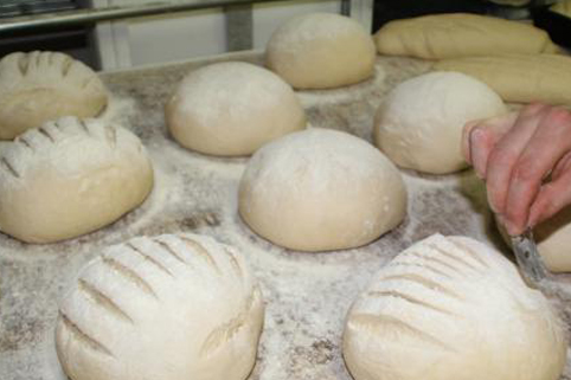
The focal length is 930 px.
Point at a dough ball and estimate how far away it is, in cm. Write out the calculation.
Location: (453, 332)
Edge pixels: (348, 320), (566, 346)
Size in pixels = sqrt((566 - 348)^2 + (346 - 320)^2) = 220 px
Actual size ≈ 17.7 cm
Distance = focal length * actual size / size in pixels = 930 * 17.7 / 220 = 74.8 cm
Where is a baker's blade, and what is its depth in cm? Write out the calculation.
Location: (528, 258)
Edge pixels: (521, 233), (537, 287)
Size in pixels = sqrt((537 - 521)^2 + (287 - 233)^2) = 56 px
Actual size ≈ 4.8 cm
Distance = focal length * actual size / size in pixels = 930 * 4.8 / 56 = 79.7 cm
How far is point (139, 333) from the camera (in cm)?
74.1
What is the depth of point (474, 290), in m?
0.76
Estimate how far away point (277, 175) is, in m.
0.91
